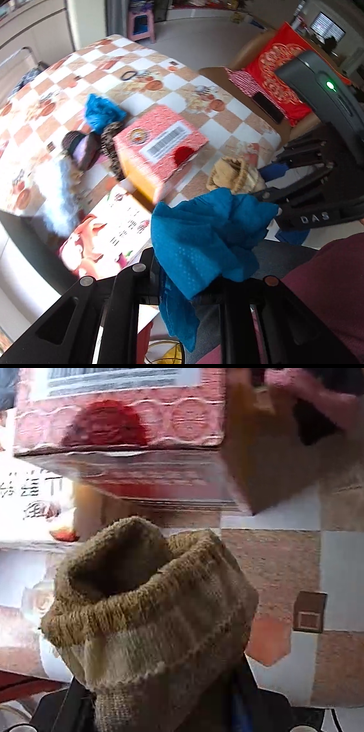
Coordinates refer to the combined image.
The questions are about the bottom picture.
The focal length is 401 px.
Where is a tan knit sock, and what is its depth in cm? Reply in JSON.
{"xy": [153, 633], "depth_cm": 8.6}
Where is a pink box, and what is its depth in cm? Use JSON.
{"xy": [127, 373], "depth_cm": 12.1}
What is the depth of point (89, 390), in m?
0.125
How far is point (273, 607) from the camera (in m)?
0.246
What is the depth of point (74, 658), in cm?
9.2
